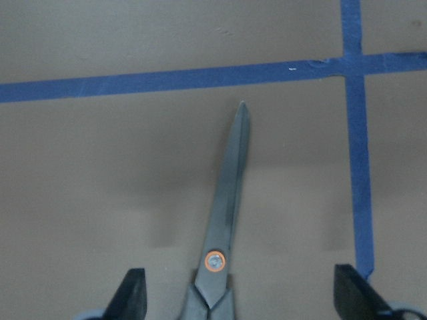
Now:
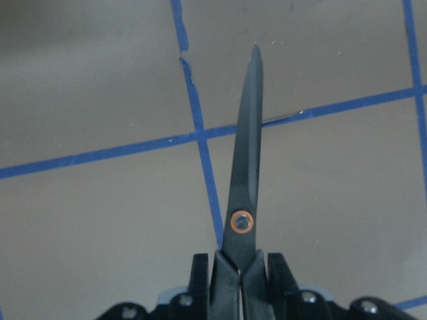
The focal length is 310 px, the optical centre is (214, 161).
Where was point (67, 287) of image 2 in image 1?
out of view
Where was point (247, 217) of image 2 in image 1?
moved
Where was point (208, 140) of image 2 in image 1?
[367, 77]
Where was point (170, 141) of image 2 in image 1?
[292, 69]
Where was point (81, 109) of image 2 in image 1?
out of view
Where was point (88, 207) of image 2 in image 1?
[119, 180]
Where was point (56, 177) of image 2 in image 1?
[69, 115]
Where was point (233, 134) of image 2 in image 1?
[420, 71]
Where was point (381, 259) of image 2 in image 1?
out of view
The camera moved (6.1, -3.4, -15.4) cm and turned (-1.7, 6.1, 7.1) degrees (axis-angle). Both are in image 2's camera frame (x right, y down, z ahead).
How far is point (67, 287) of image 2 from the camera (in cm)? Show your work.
Match in image 1: out of view, so can't triangulate
Depth ≈ 31.6 cm
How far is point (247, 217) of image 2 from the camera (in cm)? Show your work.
Match in image 1: it moved, so can't triangulate
Depth ≈ 14.7 cm
